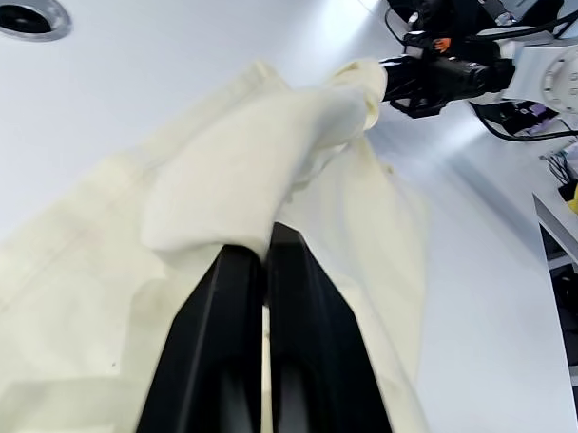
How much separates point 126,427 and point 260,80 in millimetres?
293

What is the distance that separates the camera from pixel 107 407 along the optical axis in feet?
0.380

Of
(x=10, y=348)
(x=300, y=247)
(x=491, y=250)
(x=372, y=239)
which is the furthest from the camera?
(x=491, y=250)

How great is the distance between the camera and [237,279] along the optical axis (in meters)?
0.065

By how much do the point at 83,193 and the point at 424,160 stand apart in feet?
1.257

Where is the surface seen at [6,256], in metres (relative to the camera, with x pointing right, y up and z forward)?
(-0.124, -0.018, 0.123)

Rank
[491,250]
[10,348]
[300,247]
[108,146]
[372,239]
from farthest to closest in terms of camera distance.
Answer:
[491,250], [372,239], [108,146], [10,348], [300,247]

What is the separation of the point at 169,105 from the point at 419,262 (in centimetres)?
25.1

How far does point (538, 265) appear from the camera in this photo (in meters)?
0.396

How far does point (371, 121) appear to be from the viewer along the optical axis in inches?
8.80

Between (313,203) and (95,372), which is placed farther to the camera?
(313,203)

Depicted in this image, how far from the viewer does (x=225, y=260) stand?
0.069 m

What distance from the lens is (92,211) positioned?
15.1 cm

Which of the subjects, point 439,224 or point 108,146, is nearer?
point 108,146

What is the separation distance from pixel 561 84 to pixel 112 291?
1.339 ft

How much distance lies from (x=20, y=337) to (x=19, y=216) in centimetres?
5.7

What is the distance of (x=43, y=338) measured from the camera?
0.117 m

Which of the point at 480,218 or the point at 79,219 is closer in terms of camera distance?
the point at 79,219

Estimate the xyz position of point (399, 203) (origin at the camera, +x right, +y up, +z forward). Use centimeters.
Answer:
(11.4, 1.3, 29.7)

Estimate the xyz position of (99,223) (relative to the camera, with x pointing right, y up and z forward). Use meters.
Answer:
(-0.099, -0.004, 0.150)

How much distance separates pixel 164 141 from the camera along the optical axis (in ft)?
0.650

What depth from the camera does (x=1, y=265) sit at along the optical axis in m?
0.121
